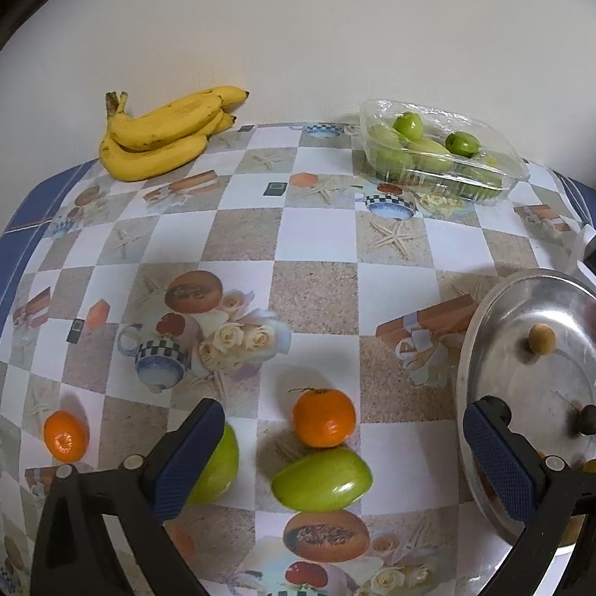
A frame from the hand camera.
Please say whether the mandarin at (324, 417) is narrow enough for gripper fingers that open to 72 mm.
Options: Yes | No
Yes
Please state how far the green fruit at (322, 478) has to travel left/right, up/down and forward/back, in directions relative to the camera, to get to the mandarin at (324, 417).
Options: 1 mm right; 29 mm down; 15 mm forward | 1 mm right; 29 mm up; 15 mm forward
1 mm right; 29 mm up; 15 mm forward
